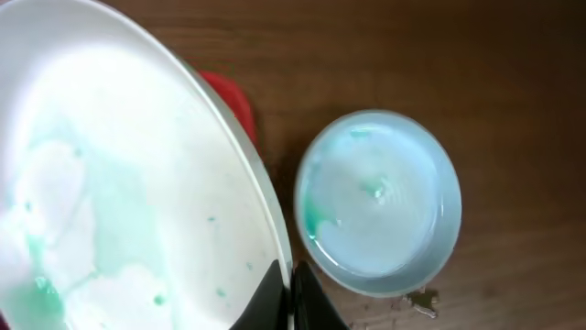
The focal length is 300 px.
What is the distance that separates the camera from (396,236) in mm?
318

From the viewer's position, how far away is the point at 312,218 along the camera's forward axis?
30.1 centimetres

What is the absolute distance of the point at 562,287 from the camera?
35.9cm

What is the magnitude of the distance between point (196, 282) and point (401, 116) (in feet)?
0.875

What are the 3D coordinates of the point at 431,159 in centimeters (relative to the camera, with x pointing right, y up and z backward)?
(16.0, 0.4, -33.5)

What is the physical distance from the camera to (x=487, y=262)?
342 millimetres

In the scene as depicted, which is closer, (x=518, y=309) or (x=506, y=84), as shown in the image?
(x=518, y=309)

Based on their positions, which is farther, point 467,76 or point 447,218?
point 467,76

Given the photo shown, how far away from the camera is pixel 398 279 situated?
0.999 feet

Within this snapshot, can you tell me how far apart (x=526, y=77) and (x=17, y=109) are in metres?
0.540

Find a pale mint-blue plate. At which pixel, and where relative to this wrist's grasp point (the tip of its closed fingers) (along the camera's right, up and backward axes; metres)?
(380, 202), offset (0.098, -0.007, -0.226)

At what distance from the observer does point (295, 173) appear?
309 mm

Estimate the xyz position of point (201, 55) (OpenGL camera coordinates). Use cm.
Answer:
(-9.3, 11.3, -31.0)

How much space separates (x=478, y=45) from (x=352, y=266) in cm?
34.1

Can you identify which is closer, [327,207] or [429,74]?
[327,207]

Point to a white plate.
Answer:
(120,202)

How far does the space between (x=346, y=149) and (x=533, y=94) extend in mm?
303

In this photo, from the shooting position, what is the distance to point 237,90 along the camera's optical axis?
29.9cm

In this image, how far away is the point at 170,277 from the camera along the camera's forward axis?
0.126 m
